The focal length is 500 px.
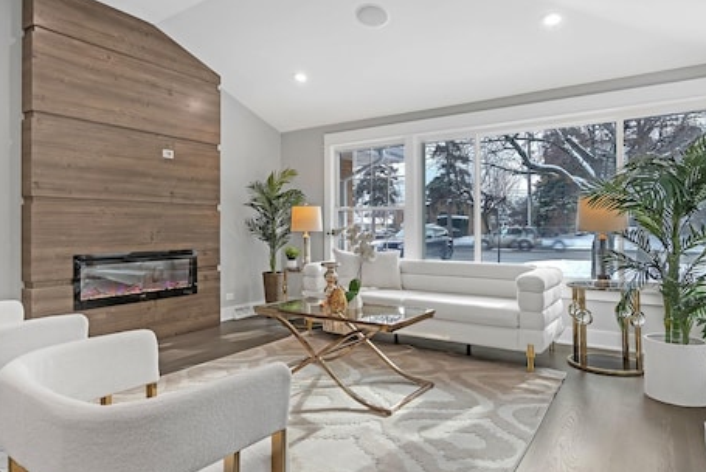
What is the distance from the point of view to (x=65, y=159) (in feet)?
13.3

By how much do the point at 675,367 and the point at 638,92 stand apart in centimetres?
245

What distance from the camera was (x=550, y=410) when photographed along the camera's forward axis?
10.2 ft

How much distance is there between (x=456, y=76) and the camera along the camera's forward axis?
4939 millimetres

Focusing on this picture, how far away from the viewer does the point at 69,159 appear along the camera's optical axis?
4.08 metres

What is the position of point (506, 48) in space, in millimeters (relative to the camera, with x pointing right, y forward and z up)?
(1320, 4411, 1627)

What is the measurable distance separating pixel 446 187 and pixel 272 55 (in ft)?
7.79

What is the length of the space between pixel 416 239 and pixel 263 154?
231 cm

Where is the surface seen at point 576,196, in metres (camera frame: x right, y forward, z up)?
(2.10, 4.89, 0.38)

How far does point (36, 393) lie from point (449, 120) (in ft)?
16.3

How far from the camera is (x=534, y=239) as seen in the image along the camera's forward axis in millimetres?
5122

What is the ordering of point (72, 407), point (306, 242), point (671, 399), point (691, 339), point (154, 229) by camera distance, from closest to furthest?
point (72, 407), point (671, 399), point (691, 339), point (154, 229), point (306, 242)

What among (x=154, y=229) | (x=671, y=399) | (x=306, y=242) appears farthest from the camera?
(x=306, y=242)

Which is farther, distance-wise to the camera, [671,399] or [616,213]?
[616,213]

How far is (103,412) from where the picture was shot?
103 cm

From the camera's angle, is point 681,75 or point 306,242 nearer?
point 681,75

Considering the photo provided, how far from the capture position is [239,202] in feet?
19.9

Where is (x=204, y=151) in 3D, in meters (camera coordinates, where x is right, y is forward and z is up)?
(-1.66, 5.39, 0.94)

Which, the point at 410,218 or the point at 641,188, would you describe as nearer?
the point at 641,188

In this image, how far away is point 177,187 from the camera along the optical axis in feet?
16.7

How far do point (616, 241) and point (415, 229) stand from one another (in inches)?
78.1

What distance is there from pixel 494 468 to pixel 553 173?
3.44 metres

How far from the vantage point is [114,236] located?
4.44m
